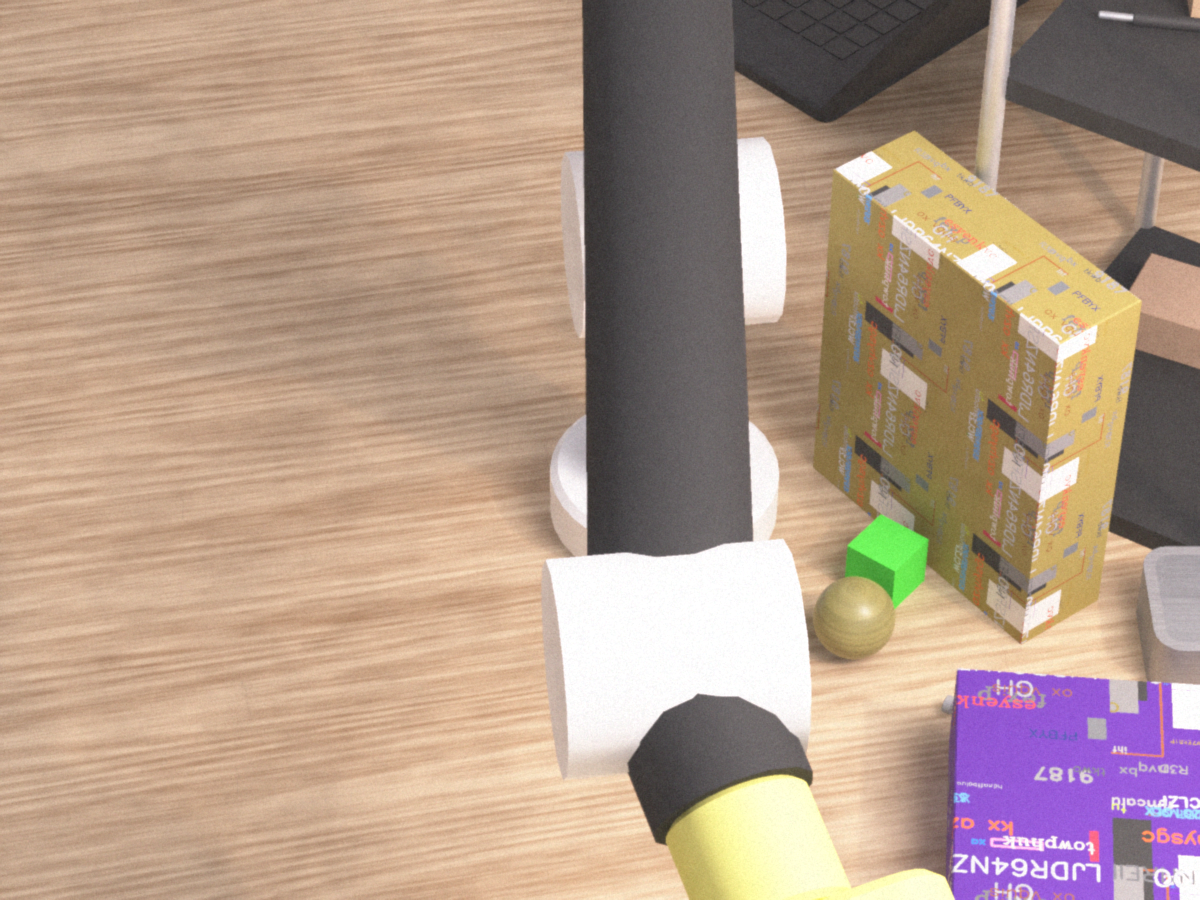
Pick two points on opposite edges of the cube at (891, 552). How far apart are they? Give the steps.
Physical size ≈ 3.4 cm
Endpoints: (874, 581), (907, 529)
Size in pixels = √((907 - 874)² + (581 - 529)²) = 62 px
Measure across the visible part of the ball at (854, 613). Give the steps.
Physical size ≈ 4.2 cm
Endpoints: (854, 576), (854, 658)
Size in pixels = 658 - 576 = 82 px
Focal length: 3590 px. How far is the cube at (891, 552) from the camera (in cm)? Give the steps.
Distance from the camera = focal length · physical size / size in pixels = 3590 · 3.4 / 62 = 196.9 cm
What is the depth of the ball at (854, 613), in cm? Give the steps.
Distance from the camera = focal length · physical size / size in pixels = 3590 · 4.2 / 82 = 183.9 cm
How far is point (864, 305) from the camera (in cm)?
186.2
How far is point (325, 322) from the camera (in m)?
2.060
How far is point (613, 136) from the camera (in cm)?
164.5
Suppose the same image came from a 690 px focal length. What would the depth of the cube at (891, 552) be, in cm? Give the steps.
Distance from the camera = focal length · physical size / size in pixels = 690 · 3.4 / 62 = 37.8 cm
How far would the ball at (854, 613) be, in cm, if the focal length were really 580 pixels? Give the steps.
Distance from the camera = focal length · physical size / size in pixels = 580 · 4.2 / 82 = 29.7 cm
